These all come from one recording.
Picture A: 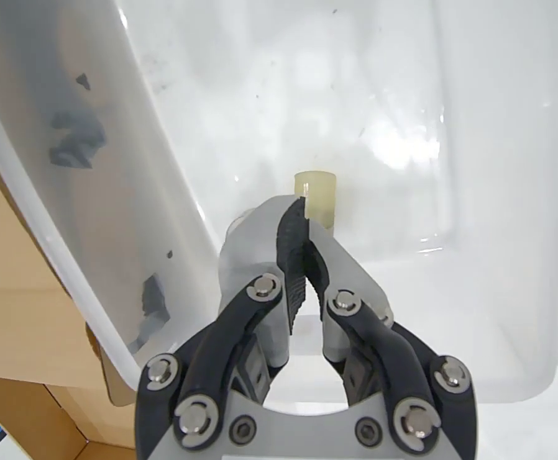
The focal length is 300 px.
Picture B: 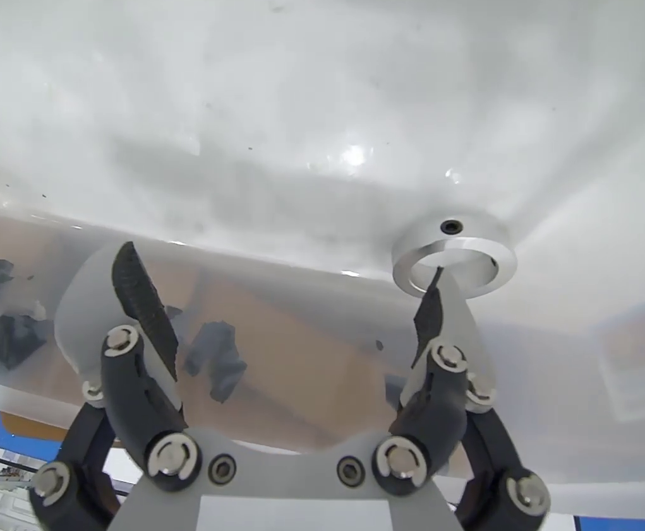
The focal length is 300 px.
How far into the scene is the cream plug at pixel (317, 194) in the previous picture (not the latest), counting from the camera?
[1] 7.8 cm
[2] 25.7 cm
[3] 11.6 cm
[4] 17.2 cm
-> [4] 17.2 cm
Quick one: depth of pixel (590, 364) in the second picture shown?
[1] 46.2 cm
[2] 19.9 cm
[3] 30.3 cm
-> [2] 19.9 cm
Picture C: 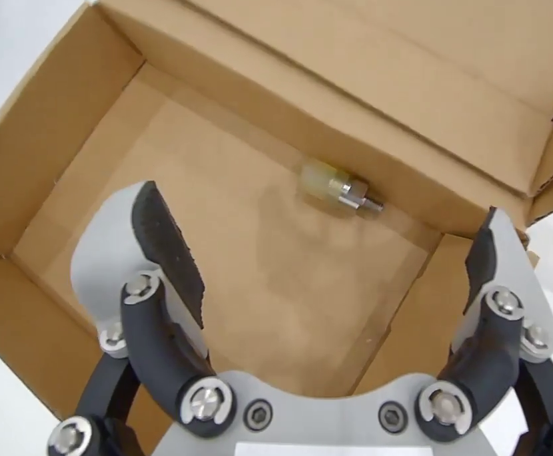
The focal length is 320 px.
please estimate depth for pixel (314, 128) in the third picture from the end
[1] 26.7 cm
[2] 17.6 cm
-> [2] 17.6 cm
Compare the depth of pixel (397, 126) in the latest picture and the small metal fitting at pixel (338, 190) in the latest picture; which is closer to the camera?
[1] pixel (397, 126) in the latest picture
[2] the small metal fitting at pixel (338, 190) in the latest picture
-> [1] pixel (397, 126) in the latest picture
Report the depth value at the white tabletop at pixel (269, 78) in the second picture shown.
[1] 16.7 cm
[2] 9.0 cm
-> [2] 9.0 cm
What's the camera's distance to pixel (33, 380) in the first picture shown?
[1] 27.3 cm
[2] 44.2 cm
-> [1] 27.3 cm
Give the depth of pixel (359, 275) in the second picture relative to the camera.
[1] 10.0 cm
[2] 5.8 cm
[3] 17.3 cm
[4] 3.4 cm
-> [3] 17.3 cm
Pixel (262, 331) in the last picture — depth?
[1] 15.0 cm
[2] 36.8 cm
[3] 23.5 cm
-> [3] 23.5 cm
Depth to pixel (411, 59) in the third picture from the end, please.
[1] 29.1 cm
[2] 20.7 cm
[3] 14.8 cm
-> [3] 14.8 cm
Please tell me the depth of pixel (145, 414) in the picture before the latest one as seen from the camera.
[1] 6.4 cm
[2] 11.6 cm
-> [1] 6.4 cm
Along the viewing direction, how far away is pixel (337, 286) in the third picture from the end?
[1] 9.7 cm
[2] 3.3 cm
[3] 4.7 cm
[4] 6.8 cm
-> [1] 9.7 cm
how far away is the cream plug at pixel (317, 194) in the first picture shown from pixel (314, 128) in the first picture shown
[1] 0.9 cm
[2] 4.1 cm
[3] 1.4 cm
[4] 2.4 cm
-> [2] 4.1 cm
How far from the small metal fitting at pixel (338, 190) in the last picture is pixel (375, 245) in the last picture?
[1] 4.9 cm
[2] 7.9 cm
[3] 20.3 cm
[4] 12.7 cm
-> [1] 4.9 cm
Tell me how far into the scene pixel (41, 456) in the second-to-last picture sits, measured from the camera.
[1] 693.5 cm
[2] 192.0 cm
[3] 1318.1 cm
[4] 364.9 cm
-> [2] 192.0 cm
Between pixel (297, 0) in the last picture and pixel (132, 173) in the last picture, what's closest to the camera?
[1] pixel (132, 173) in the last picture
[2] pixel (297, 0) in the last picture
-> [2] pixel (297, 0) in the last picture
